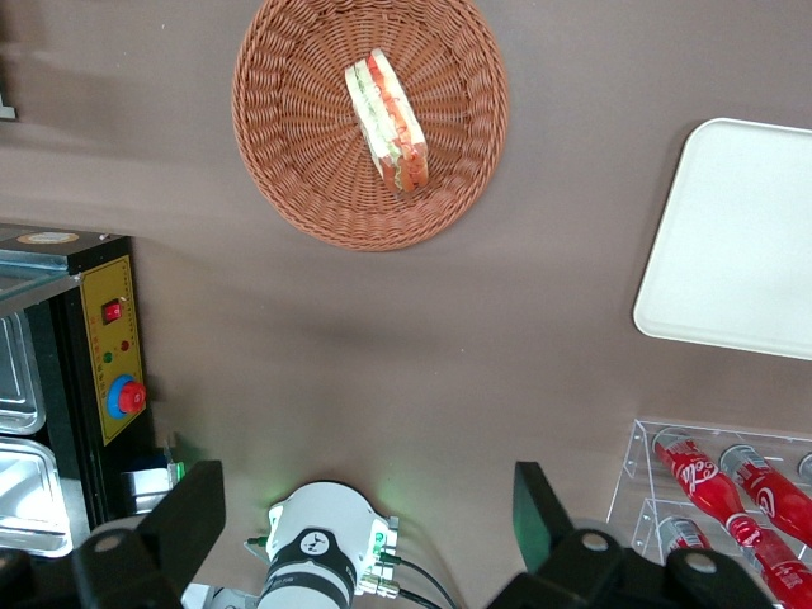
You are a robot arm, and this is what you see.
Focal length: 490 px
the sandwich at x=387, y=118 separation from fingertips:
39.2 cm
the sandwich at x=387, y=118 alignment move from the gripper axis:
0.7 cm to the left, then 18.4 cm up
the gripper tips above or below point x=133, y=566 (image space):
above
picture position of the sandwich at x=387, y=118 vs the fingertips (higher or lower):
higher
